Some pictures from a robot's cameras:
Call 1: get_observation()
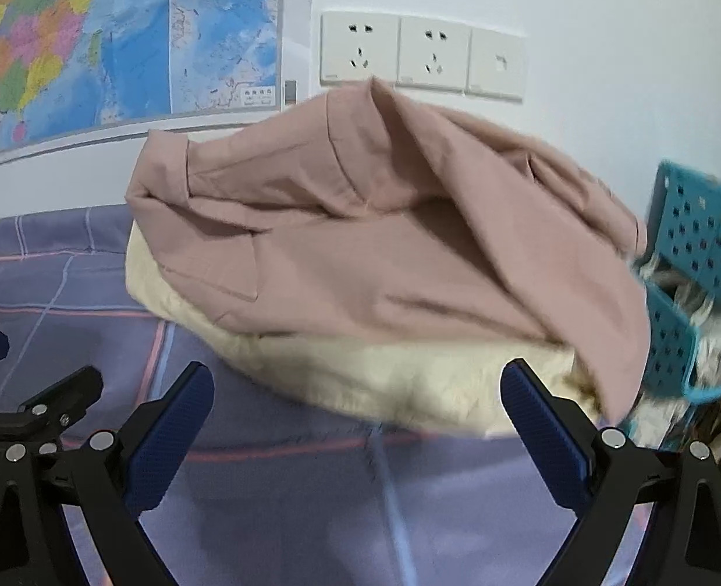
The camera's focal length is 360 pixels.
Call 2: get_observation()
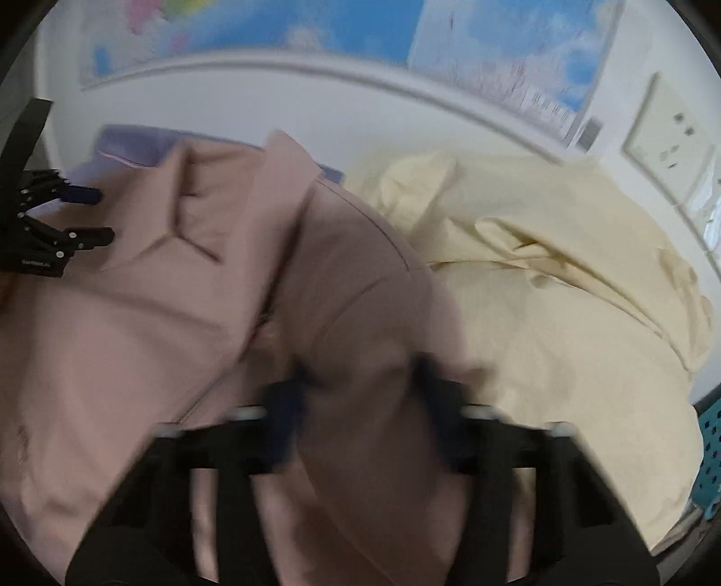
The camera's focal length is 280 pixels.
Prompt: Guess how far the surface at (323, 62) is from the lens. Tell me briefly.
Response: 21.5 cm.

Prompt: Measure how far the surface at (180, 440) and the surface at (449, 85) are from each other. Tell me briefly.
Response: Around 30.1 cm, point to point.

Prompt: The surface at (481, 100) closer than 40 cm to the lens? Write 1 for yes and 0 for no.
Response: 1

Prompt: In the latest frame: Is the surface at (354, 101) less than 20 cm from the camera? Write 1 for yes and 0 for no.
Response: 0

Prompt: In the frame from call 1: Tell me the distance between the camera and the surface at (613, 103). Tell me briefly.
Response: It's roughly 45.8 cm from the lens.

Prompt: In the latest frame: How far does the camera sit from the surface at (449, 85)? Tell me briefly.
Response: I'd say 19.4 cm.

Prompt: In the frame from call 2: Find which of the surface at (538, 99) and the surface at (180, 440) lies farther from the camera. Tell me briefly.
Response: It would be the surface at (538, 99).

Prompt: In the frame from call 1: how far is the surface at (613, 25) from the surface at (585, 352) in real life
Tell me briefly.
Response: Roughly 59.2 cm in a straight line.

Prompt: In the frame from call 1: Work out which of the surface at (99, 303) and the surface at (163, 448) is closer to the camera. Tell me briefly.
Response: The surface at (163, 448) sits closer.

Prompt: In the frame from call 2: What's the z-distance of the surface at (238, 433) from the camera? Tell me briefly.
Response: Its depth is about 6.8 cm.

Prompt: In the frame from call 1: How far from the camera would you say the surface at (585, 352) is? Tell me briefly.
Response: Looks like 22.8 cm.

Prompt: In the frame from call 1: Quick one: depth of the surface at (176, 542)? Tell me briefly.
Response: Around 16.4 cm.

